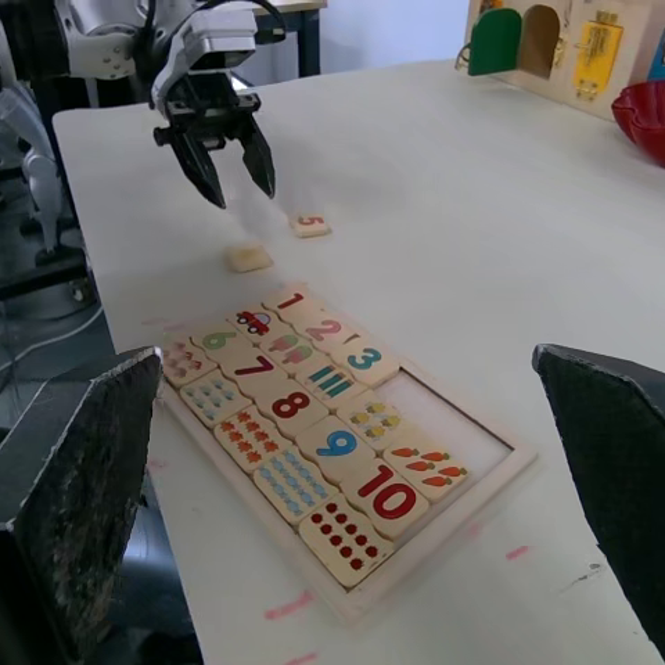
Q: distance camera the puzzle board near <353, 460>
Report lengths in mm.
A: about 266 millimetres
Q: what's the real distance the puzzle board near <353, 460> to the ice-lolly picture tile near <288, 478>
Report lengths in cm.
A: about 3.3 centimetres
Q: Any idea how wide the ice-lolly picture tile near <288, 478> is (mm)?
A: about 27 millimetres
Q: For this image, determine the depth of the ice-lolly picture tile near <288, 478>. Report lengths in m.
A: about 0.260 metres
